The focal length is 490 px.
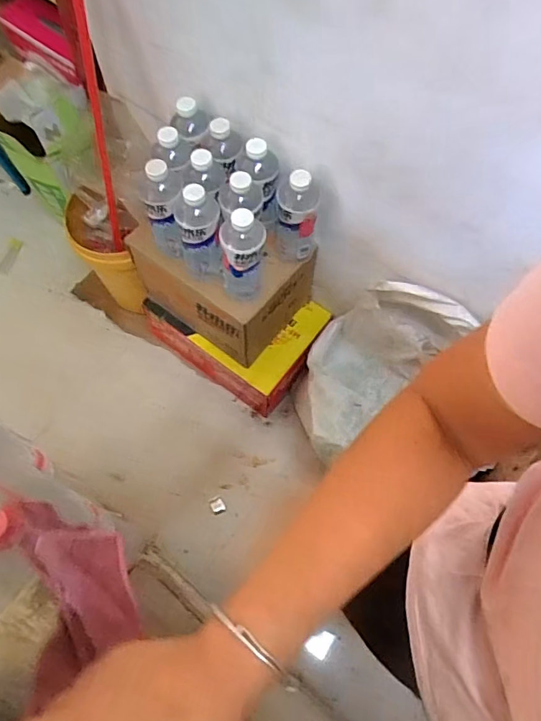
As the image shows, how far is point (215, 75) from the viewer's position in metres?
0.923

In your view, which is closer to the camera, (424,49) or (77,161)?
(424,49)

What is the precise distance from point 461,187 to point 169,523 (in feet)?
3.476

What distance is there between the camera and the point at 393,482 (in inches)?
11.49

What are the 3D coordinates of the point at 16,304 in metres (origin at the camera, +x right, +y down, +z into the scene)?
(-0.801, -0.175, 1.532)

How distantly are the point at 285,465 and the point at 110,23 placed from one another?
112.8 cm

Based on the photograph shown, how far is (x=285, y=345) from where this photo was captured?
1316 mm

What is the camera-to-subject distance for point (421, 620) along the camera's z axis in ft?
1.303

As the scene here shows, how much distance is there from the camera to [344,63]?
0.722 metres

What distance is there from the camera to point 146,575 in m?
1.087

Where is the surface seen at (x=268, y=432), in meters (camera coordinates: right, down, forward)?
(-0.005, 0.208, 1.414)

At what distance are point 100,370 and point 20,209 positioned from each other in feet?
2.484

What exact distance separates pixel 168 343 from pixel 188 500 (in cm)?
45.6

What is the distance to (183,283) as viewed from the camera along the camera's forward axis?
1.062m

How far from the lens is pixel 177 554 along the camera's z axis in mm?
1278

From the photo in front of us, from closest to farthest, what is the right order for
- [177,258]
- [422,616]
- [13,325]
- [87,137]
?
[422,616] → [177,258] → [87,137] → [13,325]

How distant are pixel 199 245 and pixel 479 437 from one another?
77.4 cm

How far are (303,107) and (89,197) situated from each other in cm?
71.9

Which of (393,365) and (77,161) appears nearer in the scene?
(393,365)

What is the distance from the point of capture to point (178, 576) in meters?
1.151

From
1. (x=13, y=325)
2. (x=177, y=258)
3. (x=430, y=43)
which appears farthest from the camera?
(x=13, y=325)

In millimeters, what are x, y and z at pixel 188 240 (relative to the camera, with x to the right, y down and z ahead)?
(-161, -234, 950)

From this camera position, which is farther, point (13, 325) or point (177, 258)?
point (13, 325)
